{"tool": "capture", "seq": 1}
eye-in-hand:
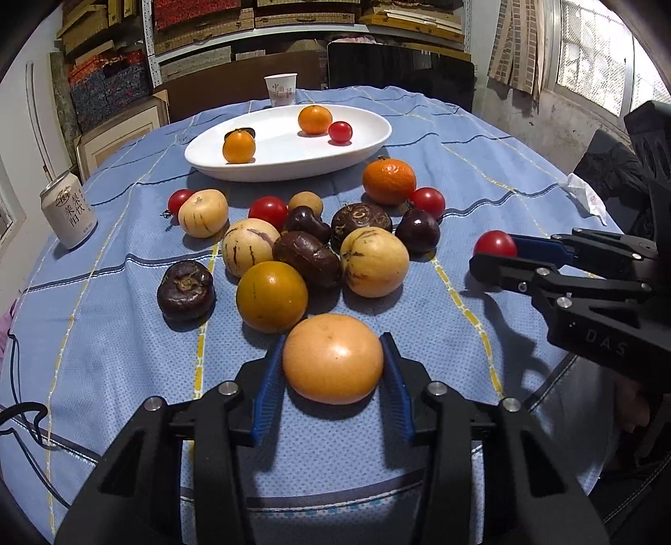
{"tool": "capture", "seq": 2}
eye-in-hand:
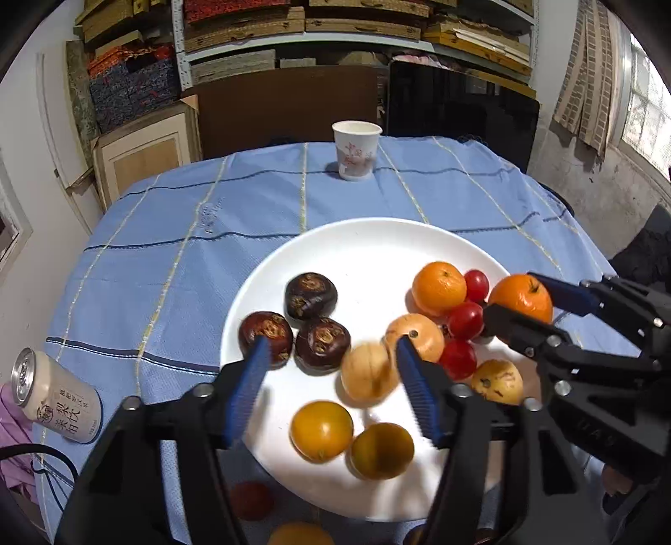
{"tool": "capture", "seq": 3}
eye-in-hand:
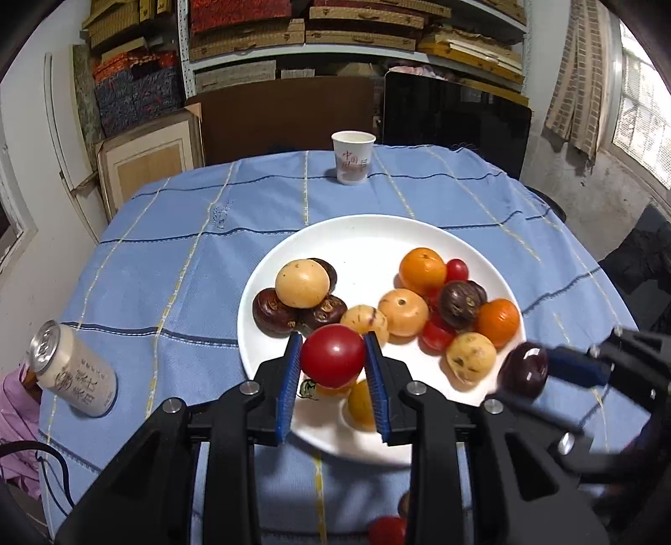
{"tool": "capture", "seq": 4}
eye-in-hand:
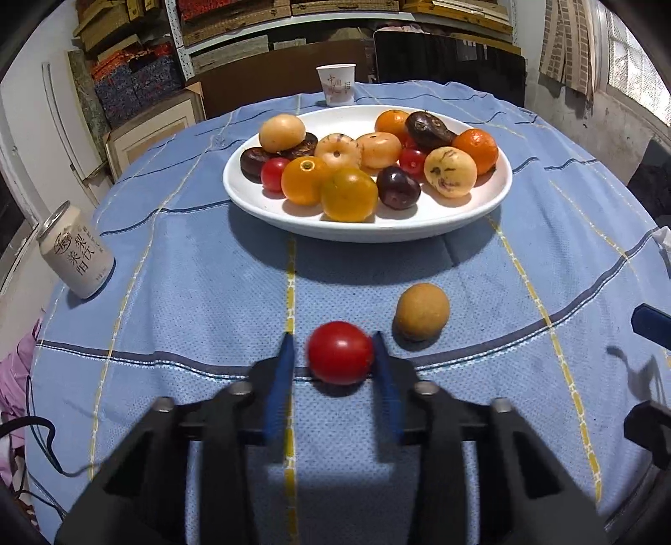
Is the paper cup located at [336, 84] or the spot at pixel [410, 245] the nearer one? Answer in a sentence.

The closer one is the spot at pixel [410, 245].

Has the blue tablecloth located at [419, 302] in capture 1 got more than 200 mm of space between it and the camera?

no

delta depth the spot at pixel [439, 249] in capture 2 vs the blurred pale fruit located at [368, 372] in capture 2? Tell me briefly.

95 mm.

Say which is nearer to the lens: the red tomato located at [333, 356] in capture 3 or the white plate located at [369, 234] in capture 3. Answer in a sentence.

The red tomato is closer.

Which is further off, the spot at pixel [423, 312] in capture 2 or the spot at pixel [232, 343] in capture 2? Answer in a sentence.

I think the spot at pixel [423, 312] in capture 2.

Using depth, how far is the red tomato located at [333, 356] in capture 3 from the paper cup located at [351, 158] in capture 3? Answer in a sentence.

I'd say 360 mm.

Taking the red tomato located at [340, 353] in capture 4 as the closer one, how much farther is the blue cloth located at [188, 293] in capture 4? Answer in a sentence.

My estimate is 58 mm.

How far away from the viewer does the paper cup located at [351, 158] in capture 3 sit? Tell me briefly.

About 384 mm.

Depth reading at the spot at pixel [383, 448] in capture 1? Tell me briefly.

Roughly 95 mm from the viewpoint.

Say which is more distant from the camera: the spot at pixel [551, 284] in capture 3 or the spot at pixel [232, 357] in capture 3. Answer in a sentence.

The spot at pixel [551, 284] in capture 3 is further away.

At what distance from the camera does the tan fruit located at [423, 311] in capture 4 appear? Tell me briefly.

113 mm from the camera.

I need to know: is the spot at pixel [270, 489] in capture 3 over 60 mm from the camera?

yes

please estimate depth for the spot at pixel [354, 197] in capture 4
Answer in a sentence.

That's 151 mm.

